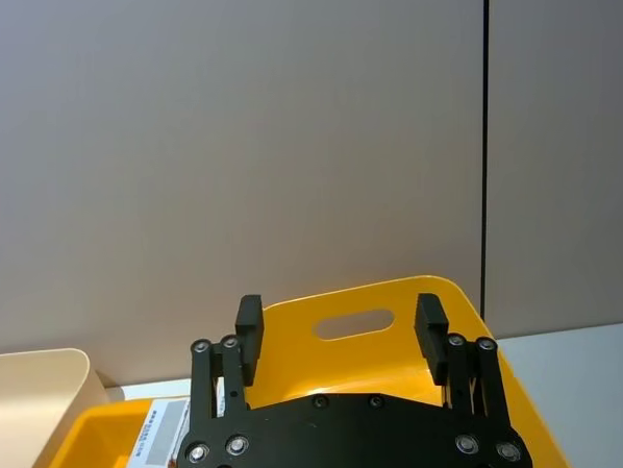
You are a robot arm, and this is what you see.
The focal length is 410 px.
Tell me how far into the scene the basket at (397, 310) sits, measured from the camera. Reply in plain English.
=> The z-distance from the camera to the basket at (397, 310) is 409 millimetres.
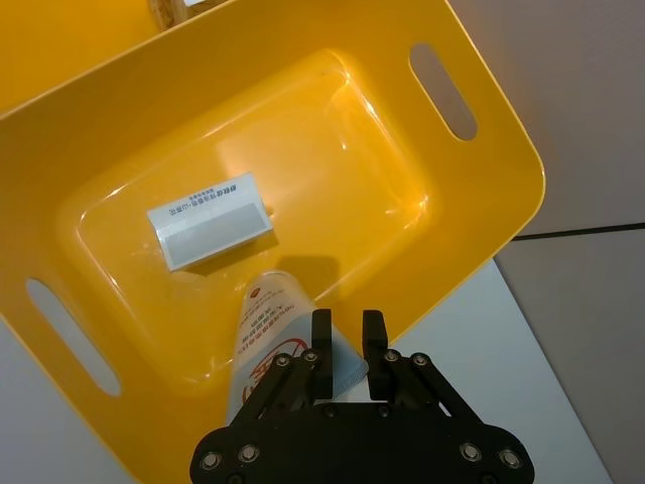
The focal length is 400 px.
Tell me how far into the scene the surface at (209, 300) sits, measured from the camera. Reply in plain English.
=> The z-distance from the camera to the surface at (209, 300) is 313 millimetres.
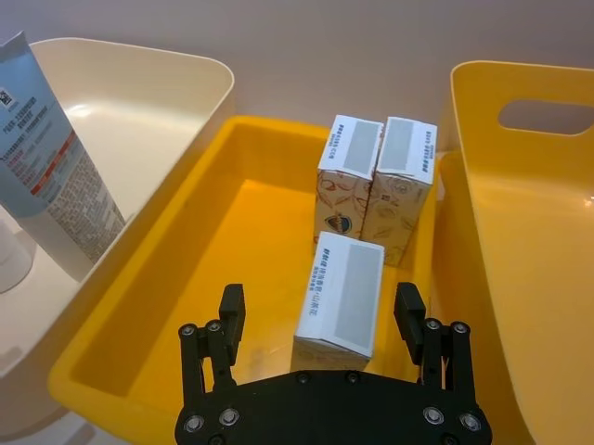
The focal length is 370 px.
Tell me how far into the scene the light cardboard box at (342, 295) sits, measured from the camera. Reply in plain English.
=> The z-distance from the camera to the light cardboard box at (342, 295) is 173 millimetres.
